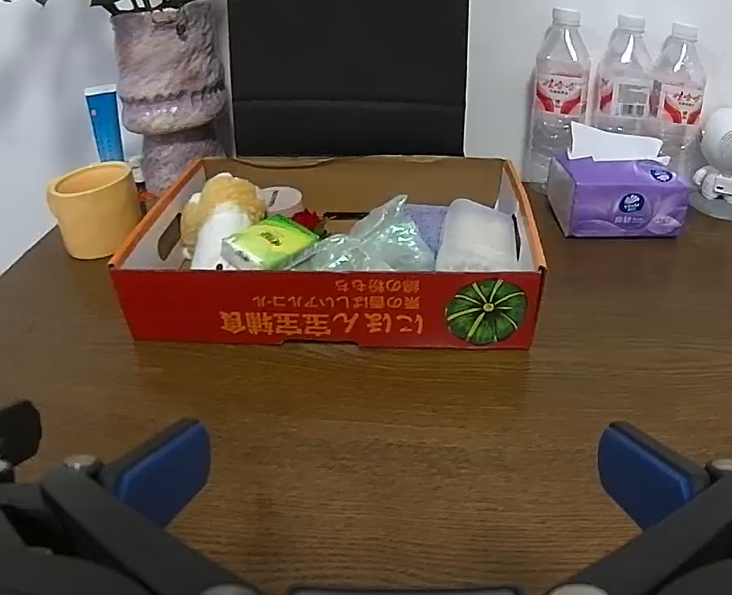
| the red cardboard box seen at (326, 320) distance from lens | 44.0 cm |
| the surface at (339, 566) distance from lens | 29.7 cm |
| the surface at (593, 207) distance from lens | 57.2 cm |
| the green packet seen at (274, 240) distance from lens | 47.1 cm |
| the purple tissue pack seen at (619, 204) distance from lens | 56.8 cm |
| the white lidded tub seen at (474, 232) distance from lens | 49.1 cm |
